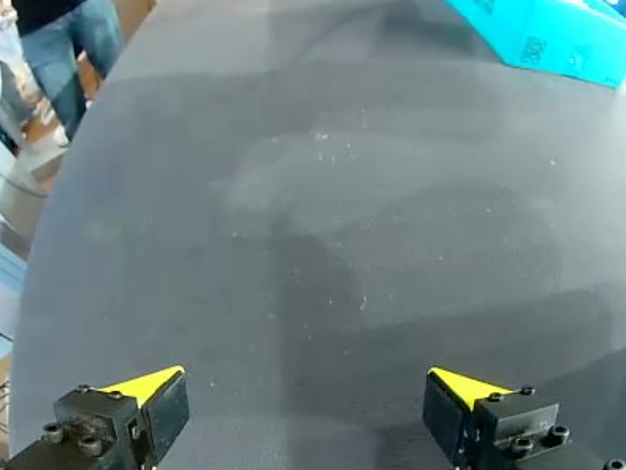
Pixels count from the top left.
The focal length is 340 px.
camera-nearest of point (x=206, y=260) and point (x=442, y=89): point (x=206, y=260)
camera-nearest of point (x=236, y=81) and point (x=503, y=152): point (x=503, y=152)
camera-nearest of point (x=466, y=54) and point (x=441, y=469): point (x=441, y=469)
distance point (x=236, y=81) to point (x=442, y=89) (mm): 259
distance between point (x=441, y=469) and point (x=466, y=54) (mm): 511
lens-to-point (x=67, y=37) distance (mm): 772
